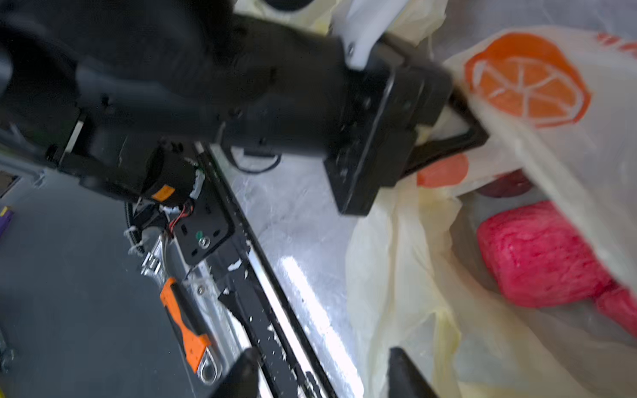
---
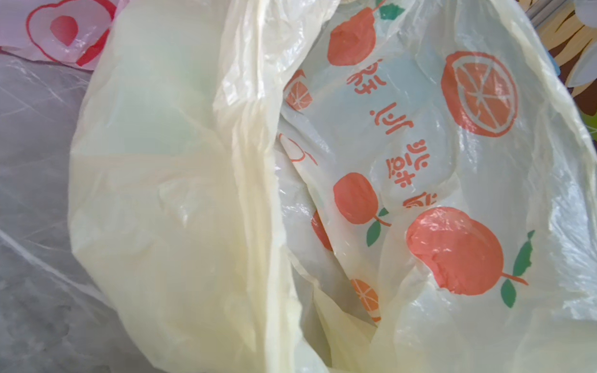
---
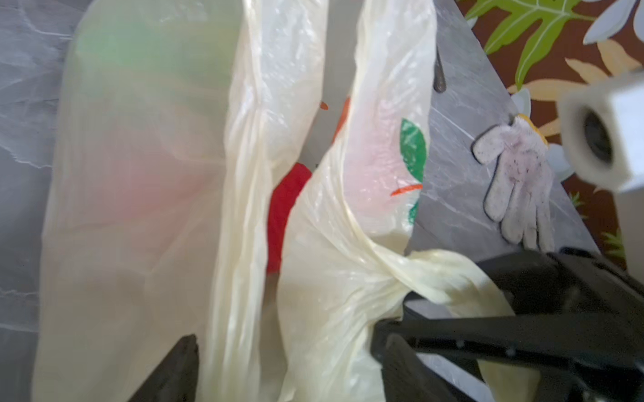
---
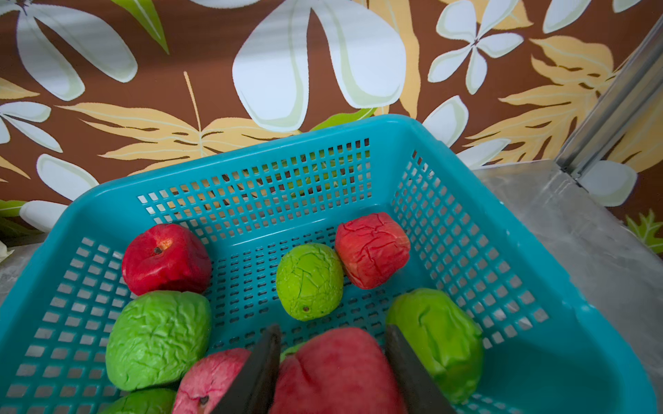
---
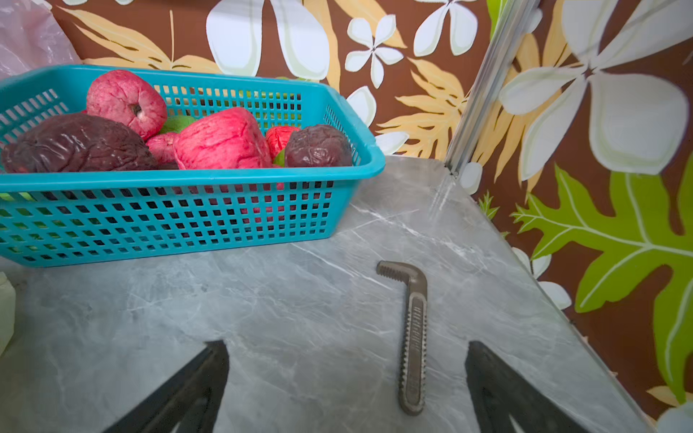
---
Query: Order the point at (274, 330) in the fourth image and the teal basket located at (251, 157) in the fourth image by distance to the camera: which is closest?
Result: The point at (274, 330) in the fourth image.
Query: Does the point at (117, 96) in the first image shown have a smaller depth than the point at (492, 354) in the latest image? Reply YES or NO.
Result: NO.
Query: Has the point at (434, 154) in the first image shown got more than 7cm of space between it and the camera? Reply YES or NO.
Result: YES.
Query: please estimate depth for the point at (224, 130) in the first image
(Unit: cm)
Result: 12.4cm.
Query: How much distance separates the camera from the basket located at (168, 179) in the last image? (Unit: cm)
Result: 16.1cm.
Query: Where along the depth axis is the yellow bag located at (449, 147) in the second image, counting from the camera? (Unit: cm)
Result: 25.3cm.
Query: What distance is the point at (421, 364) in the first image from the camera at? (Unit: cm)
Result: 17.6cm.
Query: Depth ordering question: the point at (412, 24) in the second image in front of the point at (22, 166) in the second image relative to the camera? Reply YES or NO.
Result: NO.
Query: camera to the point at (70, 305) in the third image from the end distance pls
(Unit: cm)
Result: 17.3cm.
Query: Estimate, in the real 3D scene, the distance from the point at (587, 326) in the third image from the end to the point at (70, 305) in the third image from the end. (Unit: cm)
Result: 24.5cm.
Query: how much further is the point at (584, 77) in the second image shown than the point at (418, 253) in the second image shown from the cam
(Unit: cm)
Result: 43.9cm.
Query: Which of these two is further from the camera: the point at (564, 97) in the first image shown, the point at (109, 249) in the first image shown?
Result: The point at (109, 249) in the first image shown.
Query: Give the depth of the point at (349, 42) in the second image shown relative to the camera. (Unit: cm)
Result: 26.8cm.
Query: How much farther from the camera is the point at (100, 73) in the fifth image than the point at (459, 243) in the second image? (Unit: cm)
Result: 7.2cm.
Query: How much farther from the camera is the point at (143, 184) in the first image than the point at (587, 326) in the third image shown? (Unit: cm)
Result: 19.9cm.
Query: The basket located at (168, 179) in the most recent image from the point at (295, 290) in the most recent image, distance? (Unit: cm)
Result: 13.4cm.
